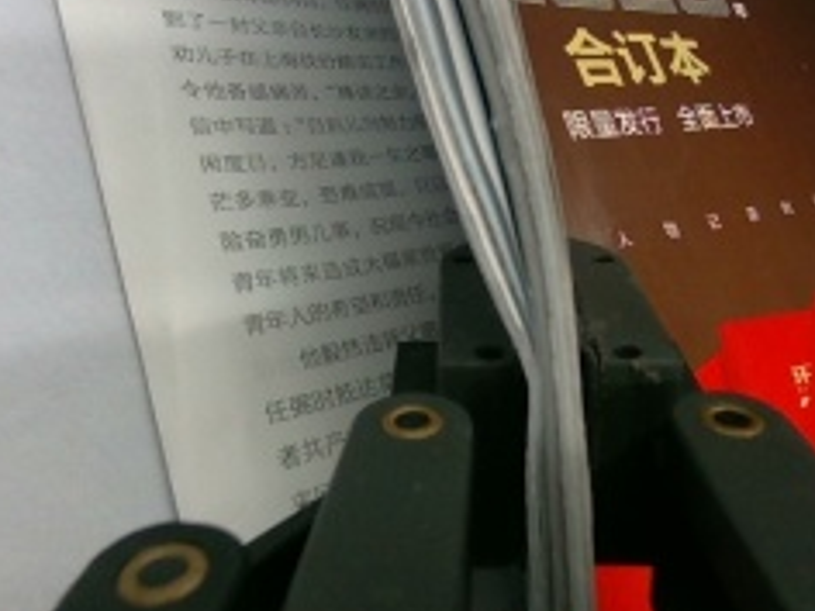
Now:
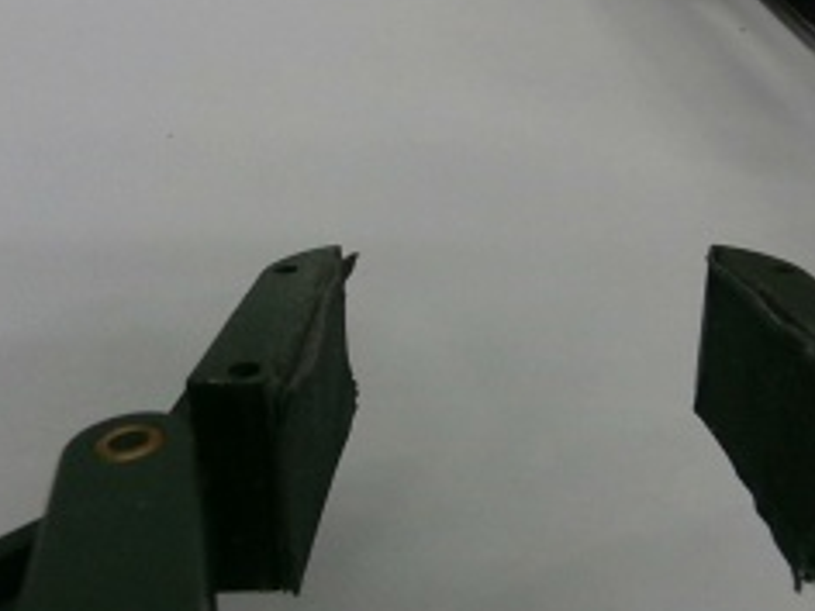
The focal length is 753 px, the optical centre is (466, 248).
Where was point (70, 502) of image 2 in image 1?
on the gripper
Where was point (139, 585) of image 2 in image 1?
on the gripper
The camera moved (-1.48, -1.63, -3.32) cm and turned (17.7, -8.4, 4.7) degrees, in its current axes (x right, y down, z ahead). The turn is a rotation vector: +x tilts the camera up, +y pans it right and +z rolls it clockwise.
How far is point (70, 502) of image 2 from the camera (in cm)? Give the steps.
In image 1: it moves with the camera, so can't triangulate
Depth by eye ≈ 5.8 cm
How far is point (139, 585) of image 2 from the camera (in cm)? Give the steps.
In image 1: it moves with the camera, so can't triangulate
Depth by eye ≈ 5.0 cm
